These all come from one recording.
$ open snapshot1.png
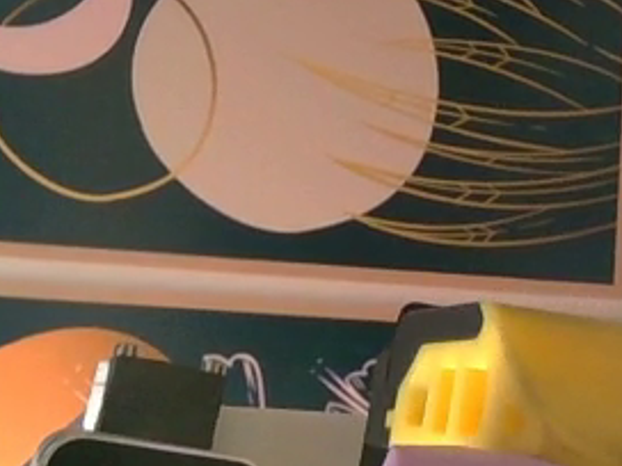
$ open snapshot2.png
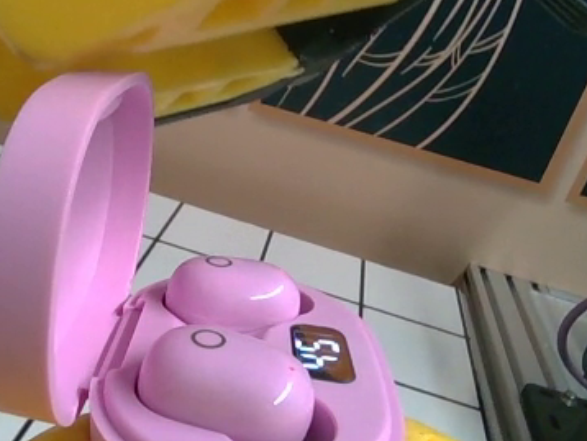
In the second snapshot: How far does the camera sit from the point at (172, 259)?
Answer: roughly 0.586 m
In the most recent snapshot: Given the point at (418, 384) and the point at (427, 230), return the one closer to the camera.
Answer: the point at (418, 384)
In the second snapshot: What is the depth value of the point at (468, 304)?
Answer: roughly 0.686 m
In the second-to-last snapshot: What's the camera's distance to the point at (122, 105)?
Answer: roughly 0.776 m
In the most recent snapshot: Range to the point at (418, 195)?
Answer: roughly 0.730 m
